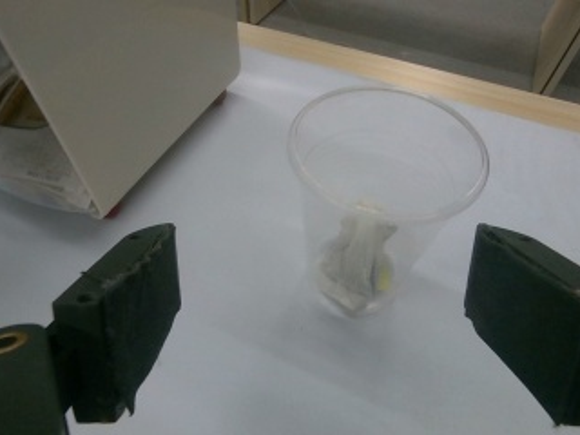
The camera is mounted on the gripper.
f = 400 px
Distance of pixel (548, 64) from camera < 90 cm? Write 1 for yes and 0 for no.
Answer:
0
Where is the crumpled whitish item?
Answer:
inside the clear cup
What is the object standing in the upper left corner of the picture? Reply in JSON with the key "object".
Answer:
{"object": "cream box-shaped item"}
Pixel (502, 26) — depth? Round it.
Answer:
165 cm.
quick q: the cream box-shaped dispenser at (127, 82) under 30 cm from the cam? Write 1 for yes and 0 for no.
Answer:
1
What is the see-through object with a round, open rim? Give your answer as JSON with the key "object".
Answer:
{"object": "clear plastic cup"}
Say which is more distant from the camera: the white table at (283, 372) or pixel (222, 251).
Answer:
Pixel (222, 251).
